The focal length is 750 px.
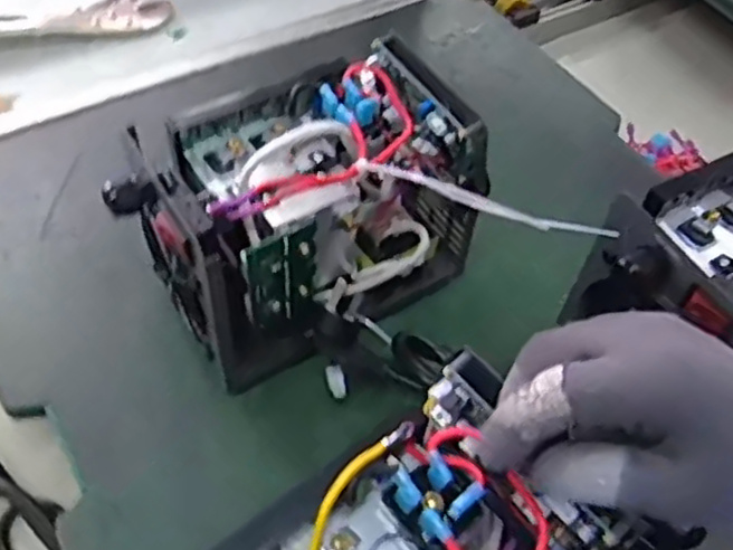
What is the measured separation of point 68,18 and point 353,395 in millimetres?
492

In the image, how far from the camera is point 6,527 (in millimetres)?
527

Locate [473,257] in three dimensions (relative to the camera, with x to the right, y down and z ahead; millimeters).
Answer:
(83, -14, 582)

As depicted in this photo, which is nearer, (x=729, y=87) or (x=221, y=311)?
(x=221, y=311)

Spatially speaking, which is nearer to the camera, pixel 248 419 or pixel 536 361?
pixel 536 361

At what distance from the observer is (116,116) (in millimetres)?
689

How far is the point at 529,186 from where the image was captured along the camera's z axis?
2.460 ft

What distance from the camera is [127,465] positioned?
19.52 inches

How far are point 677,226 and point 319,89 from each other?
0.792 feet

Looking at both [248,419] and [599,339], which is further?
[248,419]

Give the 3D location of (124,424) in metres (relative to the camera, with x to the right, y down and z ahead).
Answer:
(-0.166, 0.103, 0.513)

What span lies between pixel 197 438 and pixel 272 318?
10.1 centimetres

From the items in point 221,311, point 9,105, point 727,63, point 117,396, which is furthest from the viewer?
point 727,63

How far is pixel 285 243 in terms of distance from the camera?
44.1 centimetres

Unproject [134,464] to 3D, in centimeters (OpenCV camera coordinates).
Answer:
(-15.4, 12.6, 49.7)

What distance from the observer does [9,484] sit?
1.740 feet

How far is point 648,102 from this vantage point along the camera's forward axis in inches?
36.91

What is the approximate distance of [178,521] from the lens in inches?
18.92

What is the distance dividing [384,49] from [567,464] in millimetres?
320

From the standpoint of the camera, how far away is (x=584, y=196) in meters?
0.732

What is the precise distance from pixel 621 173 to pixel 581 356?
470 millimetres

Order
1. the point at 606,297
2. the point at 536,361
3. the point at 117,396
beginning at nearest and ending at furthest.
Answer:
the point at 536,361
the point at 606,297
the point at 117,396

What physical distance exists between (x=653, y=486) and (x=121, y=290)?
431 millimetres
